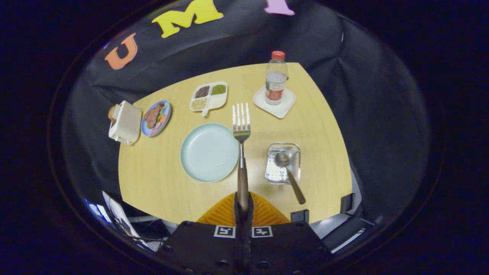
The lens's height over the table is 35.3cm.
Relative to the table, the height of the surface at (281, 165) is 1.5cm.
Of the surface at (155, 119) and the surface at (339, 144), the surface at (339, 144) is lower.
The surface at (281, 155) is 2.1cm above the table.
